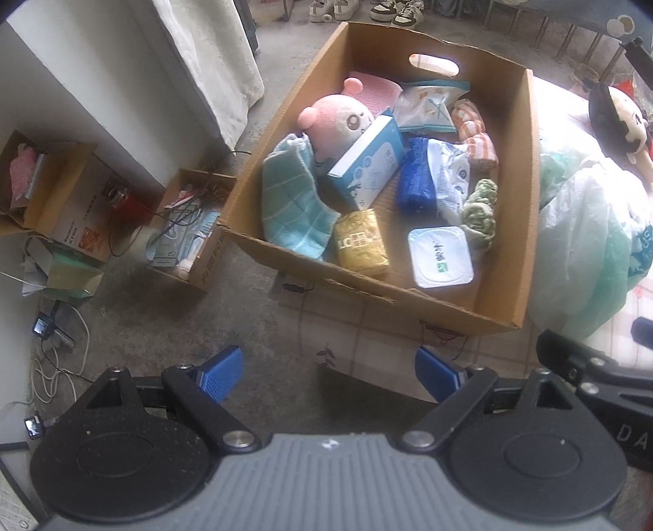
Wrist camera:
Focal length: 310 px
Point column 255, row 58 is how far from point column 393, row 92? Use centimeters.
105 cm or so.

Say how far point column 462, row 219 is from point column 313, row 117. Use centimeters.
Looks like 20 cm.

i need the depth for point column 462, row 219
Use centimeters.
Its depth is about 31 cm.

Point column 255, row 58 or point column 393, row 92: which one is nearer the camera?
Point column 393, row 92 is the nearer one.

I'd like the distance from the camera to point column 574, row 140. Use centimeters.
It's roughly 23 cm from the lens.

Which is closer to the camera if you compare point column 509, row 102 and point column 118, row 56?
Point column 509, row 102, by the look of it.

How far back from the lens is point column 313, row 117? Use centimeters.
Looks like 31 cm.

